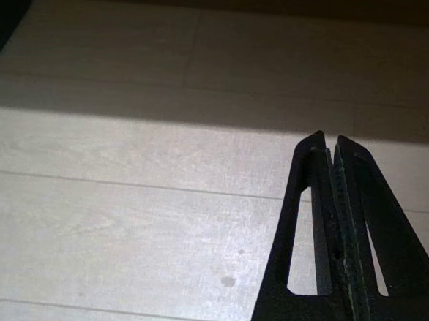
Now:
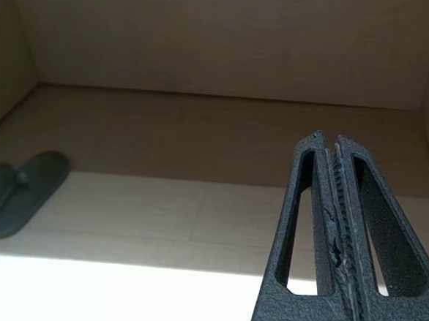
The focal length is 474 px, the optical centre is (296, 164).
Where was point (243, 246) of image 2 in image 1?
[244, 92]
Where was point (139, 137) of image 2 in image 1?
out of view
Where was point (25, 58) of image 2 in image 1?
out of view
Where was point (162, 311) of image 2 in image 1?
[156, 173]
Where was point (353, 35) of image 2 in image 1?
out of view
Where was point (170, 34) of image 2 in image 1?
out of view
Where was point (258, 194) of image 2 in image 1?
[262, 26]
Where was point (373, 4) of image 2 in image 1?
out of view
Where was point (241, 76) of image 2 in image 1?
out of view
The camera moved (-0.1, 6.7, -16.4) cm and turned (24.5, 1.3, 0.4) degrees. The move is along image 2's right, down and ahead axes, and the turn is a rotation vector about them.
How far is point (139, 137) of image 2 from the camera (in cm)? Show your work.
Same point in image 1: out of view, so can't triangulate
Estimated depth ≈ 126.4 cm
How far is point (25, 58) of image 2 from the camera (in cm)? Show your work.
Same point in image 1: out of view, so can't triangulate
Estimated depth ≈ 137.4 cm
